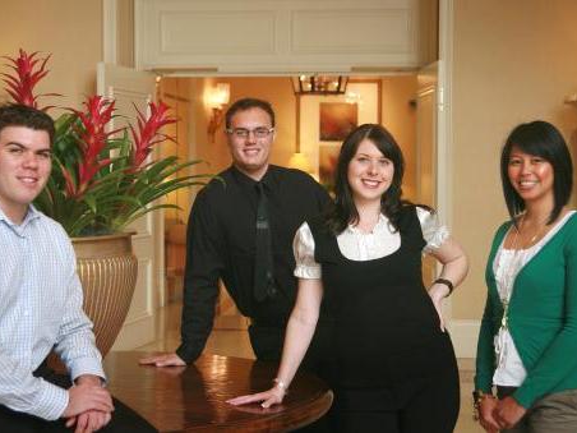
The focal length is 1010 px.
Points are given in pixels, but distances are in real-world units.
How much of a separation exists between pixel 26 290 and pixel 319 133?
35.8 ft

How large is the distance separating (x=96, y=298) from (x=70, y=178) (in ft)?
1.11

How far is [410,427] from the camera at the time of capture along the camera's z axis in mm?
2564

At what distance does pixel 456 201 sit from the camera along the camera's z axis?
7.17 m

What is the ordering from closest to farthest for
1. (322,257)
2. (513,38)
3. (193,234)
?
1. (322,257)
2. (193,234)
3. (513,38)

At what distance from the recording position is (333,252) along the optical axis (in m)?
2.60

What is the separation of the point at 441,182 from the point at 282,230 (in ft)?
12.2

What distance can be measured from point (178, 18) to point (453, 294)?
289cm

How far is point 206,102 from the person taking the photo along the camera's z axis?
39.0 feet

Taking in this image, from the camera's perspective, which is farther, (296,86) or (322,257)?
(296,86)

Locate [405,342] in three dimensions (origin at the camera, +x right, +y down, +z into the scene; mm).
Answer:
(297, 322, 2583)

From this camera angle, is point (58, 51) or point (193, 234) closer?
point (193, 234)

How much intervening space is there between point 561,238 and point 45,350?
123cm

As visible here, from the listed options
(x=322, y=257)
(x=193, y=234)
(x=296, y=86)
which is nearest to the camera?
(x=322, y=257)

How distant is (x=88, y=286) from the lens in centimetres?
264

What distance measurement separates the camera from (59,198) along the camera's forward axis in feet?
8.93

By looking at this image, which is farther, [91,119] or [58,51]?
[58,51]

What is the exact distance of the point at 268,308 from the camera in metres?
3.36

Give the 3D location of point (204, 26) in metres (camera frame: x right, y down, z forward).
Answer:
(-0.63, -1.43, 7.56)

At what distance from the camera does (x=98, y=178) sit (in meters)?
2.84

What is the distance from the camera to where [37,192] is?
7.49ft

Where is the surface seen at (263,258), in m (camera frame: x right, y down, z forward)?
(-0.08, 0.14, 3.33)

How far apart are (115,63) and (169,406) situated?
17.2 feet
